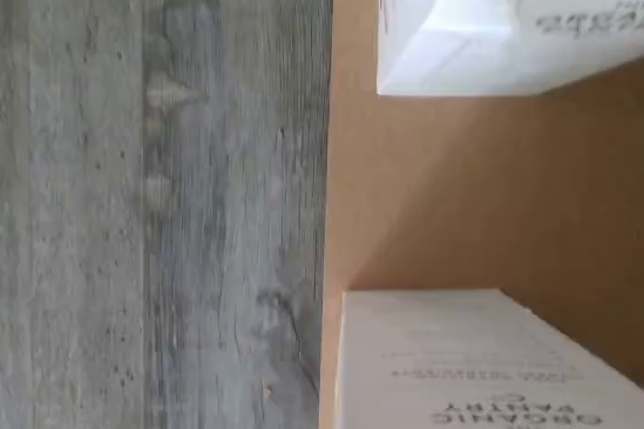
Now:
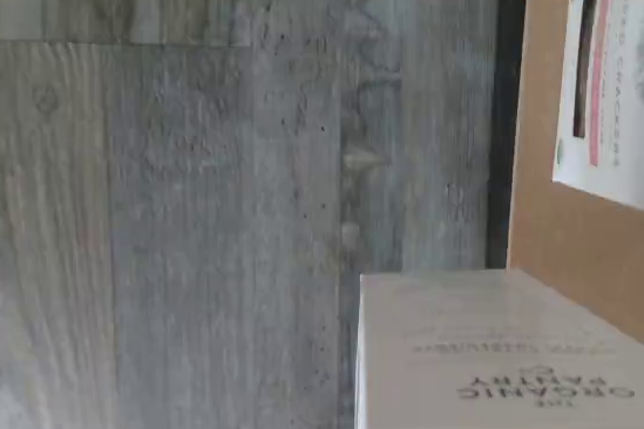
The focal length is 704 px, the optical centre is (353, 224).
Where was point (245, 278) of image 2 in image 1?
[21, 245]
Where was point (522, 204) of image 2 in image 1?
[341, 127]
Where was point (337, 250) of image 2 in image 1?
[141, 210]
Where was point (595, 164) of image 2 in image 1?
[390, 31]
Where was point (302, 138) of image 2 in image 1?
[92, 66]
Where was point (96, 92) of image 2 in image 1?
out of view
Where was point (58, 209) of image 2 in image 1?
out of view
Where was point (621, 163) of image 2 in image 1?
[400, 2]
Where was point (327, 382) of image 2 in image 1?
[130, 383]
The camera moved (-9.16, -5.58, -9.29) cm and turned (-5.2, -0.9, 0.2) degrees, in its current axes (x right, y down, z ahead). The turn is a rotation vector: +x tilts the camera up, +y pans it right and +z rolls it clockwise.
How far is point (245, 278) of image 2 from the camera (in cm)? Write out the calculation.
In image 1: (21, 245)
Lens distortion: small
Corrected for the turn = (21, 245) rotated by (5.2, 0.9, -0.2) degrees = (34, 182)
Shift in x = 34 − 245 = -211 px
Pixels from centre = 34 − 353 = -319 px
Depth = (focal length × move right − pixels from centre × move ahead) ÷ shift = (704 × (-9.16) − (-319) × (-9.29)) ÷ (-211) = (-6448.64 − 2963.51) ÷ (-211) = -9412.15 ÷ (-211) = 44.6 cm
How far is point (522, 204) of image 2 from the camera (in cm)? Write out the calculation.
In image 1: (341, 127)
Lens distortion: small
Corrected for the turn = (341, 127) rotated by (5.2, 0.9, -0.2) degrees = (352, 61)
Shift in x = 352 − 522 = -170 px
Pixels from centre = 352 − 353 = -1 px
Depth = (focal length × move right − pixels from centre × move ahead) ÷ shift = (704 × (-9.16) − (-1) × (-9.29)) ÷ (-170) = (-6448.64 − 9.29) ÷ (-170) = -6457.93 ÷ (-170) = 38.0 cm
